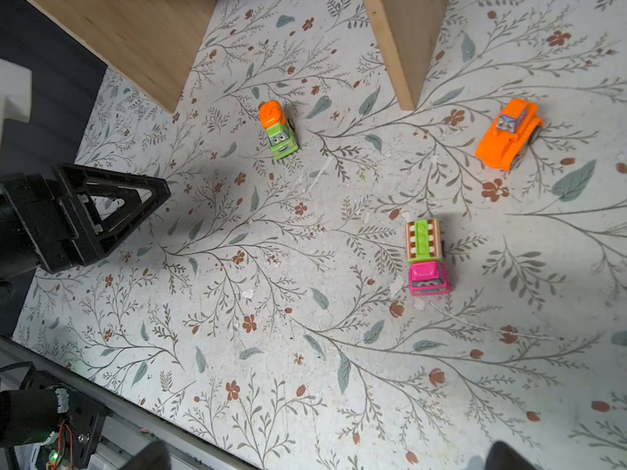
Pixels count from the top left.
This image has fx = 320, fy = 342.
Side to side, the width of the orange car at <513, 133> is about 28 mm.
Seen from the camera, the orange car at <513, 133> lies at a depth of 228 mm.
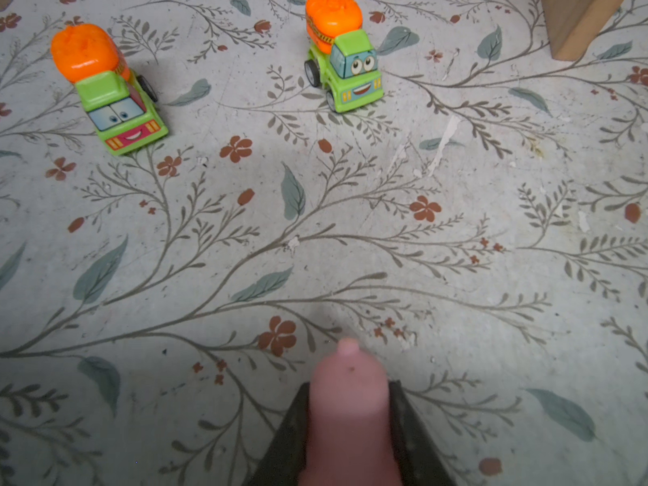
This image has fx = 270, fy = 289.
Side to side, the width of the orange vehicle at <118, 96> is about 28 mm.
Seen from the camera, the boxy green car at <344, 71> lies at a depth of 135 mm.
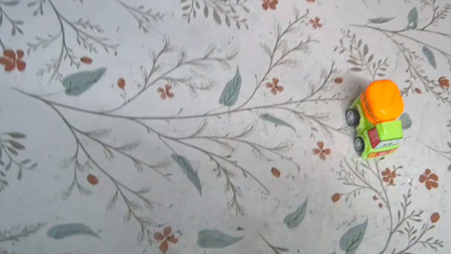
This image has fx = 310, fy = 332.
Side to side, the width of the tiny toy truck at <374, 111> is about 41 mm.
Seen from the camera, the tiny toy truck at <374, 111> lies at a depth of 226 mm.
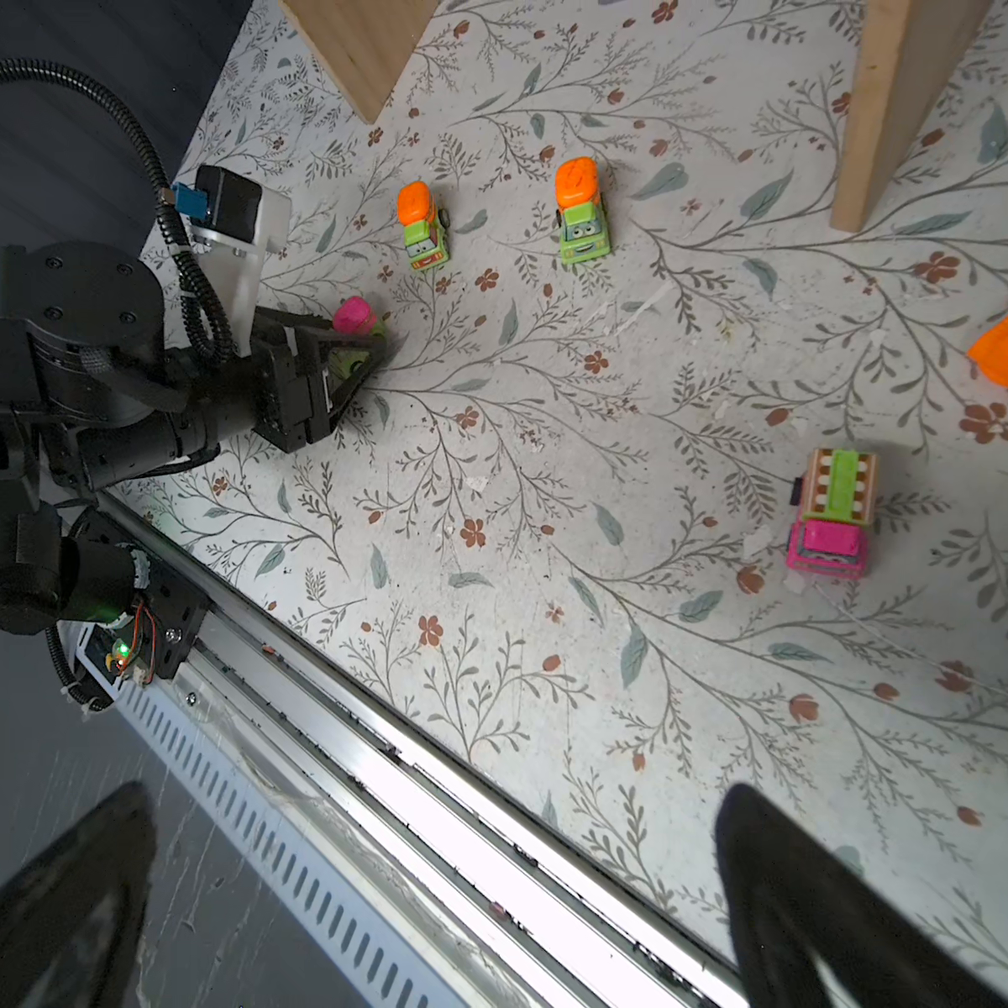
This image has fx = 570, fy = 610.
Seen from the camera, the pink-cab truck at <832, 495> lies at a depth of 242 mm.
